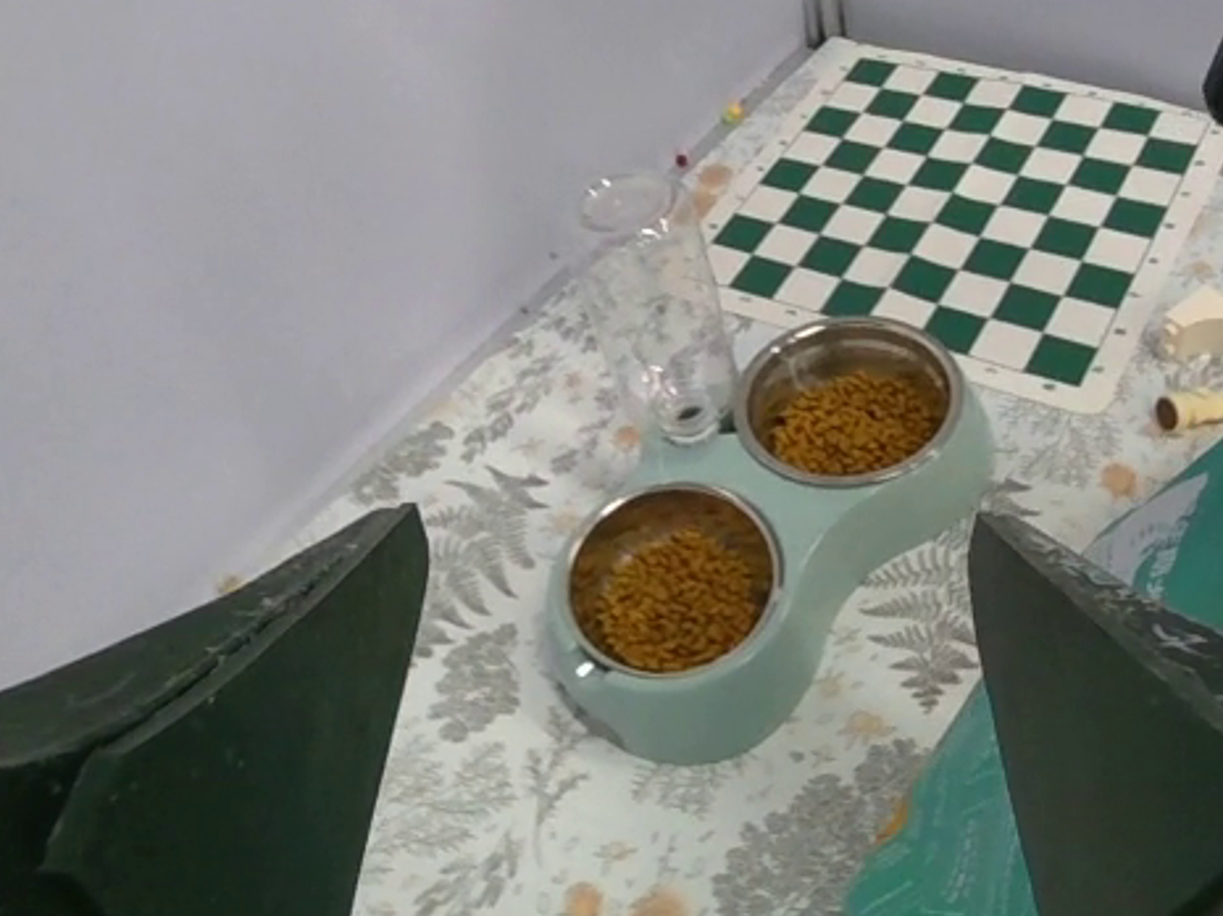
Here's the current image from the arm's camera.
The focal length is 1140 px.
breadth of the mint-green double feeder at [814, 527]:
145 mm
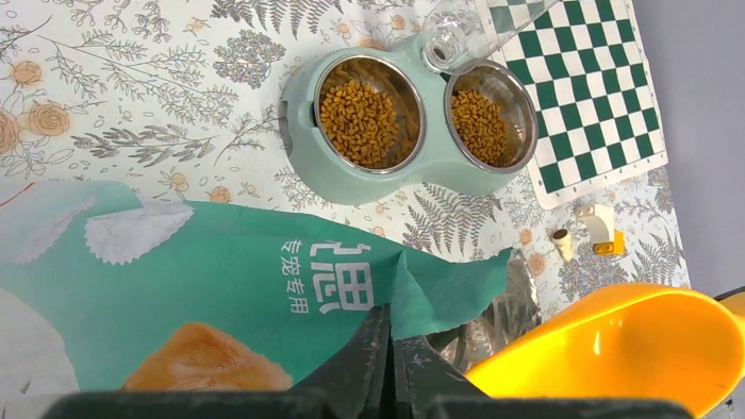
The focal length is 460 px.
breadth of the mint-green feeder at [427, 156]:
152 mm
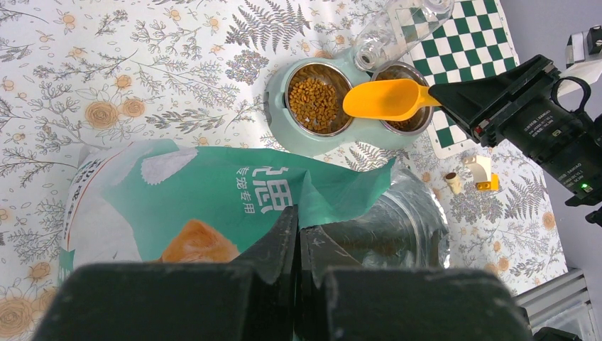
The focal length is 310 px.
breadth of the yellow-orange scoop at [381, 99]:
60 mm
